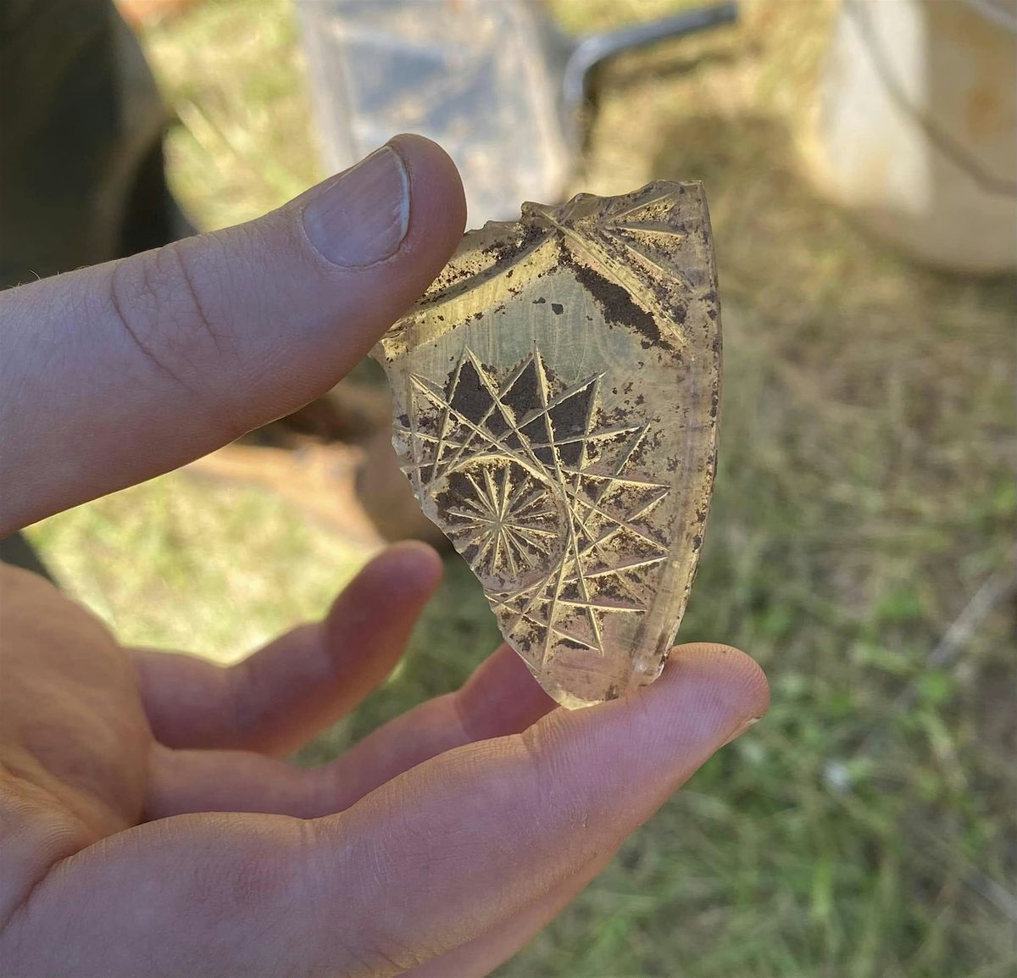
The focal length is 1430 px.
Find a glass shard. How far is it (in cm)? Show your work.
Location: (569, 426)
Edges: (569, 202), (574, 707)
Span in pixels = sqrt((574 - 569)^2 + (707 - 202)^2) = 505 px
Real span: about 7.8 cm
Depth = focal length * real span / span in pixels = 1430 * 7.8 / 505 = 22.1 cm
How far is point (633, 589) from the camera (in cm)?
22.7
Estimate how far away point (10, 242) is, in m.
0.31
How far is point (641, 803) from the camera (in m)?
0.21
